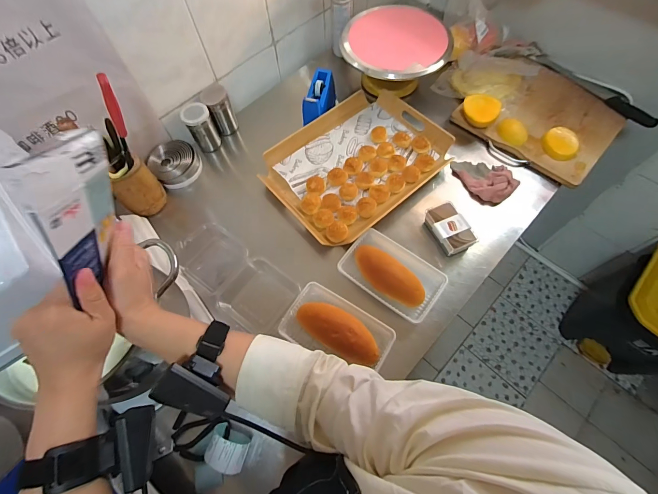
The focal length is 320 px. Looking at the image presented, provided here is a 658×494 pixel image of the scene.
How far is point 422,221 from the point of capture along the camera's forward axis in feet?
2.499

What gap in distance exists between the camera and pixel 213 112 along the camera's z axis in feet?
2.748

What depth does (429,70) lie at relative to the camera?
84.8 centimetres

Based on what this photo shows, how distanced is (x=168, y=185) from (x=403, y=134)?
615mm

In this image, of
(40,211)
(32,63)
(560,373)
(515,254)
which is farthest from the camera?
(515,254)

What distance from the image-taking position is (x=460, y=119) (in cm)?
86.9

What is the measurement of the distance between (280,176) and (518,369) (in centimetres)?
121.8

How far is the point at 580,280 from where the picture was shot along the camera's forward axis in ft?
4.812

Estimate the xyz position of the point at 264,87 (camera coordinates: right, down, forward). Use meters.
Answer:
(-0.191, -0.476, 0.962)

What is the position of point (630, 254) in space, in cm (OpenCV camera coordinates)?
(110.0, 2.6, 117.6)

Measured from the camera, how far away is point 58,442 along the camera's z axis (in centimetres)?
28.1

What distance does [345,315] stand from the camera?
0.606m

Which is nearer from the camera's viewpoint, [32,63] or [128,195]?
[32,63]

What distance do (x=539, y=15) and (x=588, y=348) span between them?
1236 millimetres

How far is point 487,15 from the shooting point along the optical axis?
879 mm

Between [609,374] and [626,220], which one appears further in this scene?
[609,374]

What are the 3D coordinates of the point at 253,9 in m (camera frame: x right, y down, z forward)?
(-0.186, -0.586, 0.795)

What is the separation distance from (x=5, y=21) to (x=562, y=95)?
119.4 cm

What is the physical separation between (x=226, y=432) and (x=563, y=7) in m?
1.291

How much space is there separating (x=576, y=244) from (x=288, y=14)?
1327mm

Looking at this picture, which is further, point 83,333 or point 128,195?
point 128,195

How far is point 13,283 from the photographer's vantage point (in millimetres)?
315

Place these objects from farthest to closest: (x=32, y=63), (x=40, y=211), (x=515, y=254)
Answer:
(x=515, y=254)
(x=32, y=63)
(x=40, y=211)
